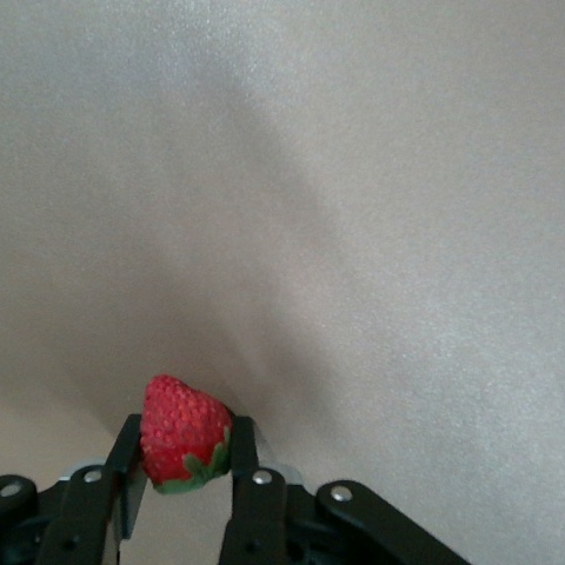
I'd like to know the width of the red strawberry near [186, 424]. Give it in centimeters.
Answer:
2.6
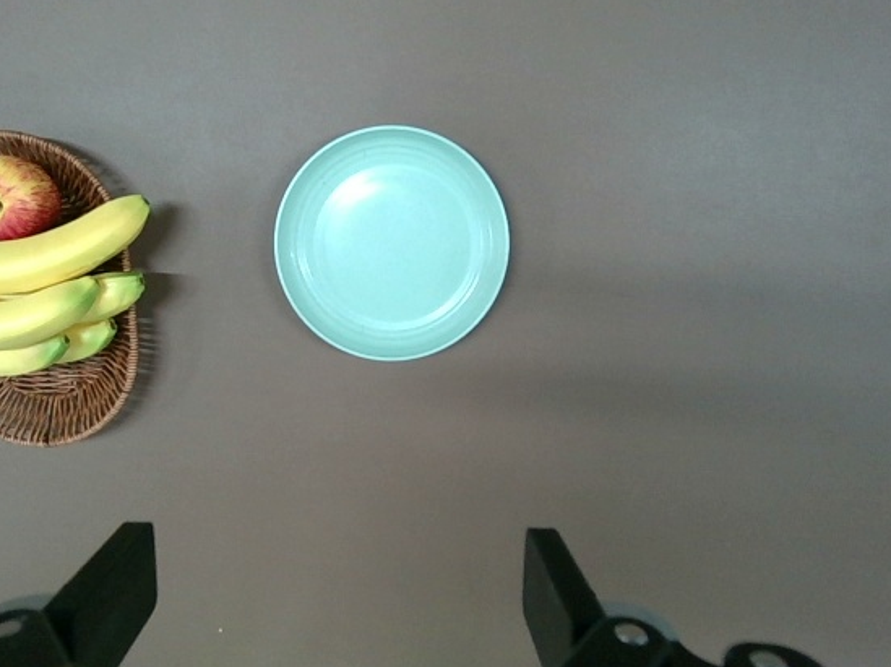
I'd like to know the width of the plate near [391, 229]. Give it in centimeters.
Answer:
19.8
